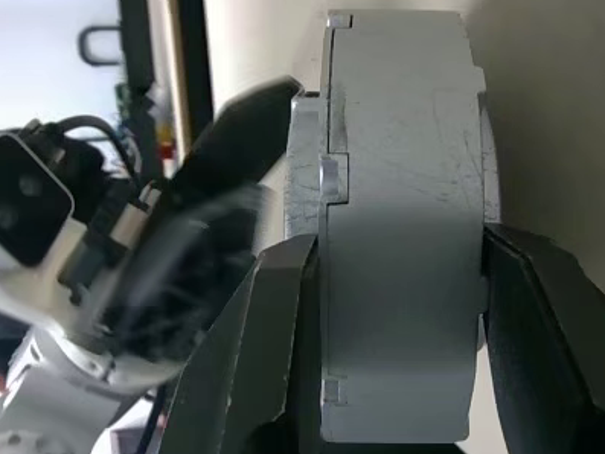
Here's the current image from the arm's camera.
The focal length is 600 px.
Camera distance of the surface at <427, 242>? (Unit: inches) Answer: 3.6 inches
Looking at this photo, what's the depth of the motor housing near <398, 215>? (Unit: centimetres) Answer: 9.0 centimetres
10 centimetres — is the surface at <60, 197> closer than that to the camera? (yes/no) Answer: no
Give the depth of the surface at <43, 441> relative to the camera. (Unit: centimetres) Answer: 28.8 centimetres
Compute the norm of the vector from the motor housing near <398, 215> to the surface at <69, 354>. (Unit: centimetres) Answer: 20.7 centimetres
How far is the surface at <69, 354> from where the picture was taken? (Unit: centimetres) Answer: 25.6 centimetres
